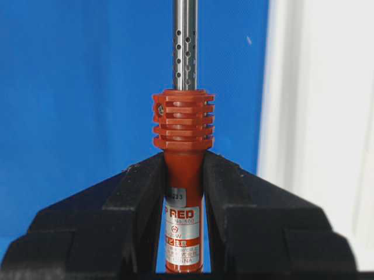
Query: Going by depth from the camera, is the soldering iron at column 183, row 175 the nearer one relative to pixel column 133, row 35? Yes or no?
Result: Yes.
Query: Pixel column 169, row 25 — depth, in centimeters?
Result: It's roughly 26.9 cm from the lens.
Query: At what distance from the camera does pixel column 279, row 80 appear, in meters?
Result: The camera is 0.287 m from pixel column 279, row 80.
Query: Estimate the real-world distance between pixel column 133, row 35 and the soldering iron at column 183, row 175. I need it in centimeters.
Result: approx 15.5 cm
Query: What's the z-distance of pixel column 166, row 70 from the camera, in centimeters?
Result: Close to 27.6 cm.
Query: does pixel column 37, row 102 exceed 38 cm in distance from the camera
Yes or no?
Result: No.
